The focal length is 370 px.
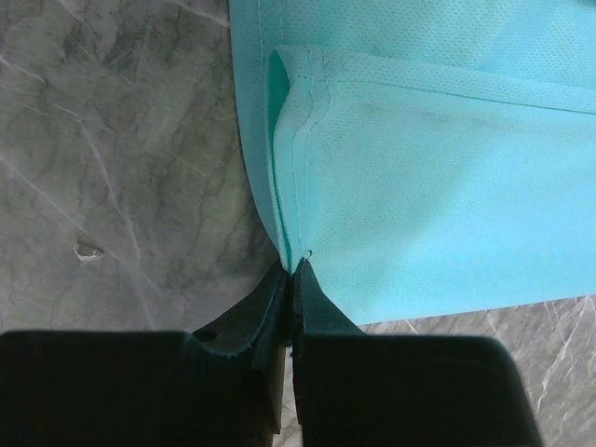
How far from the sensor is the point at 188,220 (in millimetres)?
132

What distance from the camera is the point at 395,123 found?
13.7 centimetres

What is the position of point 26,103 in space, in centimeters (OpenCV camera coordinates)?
(-8.1, -3.4, 10.5)

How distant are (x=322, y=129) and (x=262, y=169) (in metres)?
0.026

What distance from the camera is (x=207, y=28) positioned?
0.110m

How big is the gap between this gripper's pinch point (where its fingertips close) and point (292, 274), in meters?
0.025

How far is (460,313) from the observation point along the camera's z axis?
7.63 inches

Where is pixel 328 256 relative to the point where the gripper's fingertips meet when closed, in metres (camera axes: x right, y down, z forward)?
(0.015, -0.004, 0.003)

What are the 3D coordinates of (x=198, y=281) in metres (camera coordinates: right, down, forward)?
(-0.042, 0.024, 0.143)

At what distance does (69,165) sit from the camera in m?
0.114

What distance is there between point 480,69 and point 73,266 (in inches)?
6.55

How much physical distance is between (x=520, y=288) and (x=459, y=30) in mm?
135

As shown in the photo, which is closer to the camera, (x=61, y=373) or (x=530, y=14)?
(x=61, y=373)

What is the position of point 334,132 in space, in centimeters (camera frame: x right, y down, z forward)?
(1.1, -3.2, 13.2)

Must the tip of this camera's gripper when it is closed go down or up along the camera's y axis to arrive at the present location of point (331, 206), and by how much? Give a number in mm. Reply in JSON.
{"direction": "up", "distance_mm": 24}

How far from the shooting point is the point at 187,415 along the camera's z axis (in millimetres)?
34

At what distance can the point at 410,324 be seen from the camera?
186 mm

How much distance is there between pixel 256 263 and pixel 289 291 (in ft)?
0.130

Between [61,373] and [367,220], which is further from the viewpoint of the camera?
[367,220]

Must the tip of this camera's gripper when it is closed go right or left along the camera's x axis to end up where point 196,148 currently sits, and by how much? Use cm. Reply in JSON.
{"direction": "left", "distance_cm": 3.1}

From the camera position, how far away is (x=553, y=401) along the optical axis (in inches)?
10.27

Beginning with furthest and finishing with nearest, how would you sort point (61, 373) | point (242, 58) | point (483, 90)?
point (483, 90), point (242, 58), point (61, 373)

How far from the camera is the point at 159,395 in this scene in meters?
0.030

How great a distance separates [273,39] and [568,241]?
7.07 inches

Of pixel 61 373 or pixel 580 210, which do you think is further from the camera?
pixel 580 210

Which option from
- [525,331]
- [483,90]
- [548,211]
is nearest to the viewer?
[483,90]

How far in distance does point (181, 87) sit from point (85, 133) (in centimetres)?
3.3
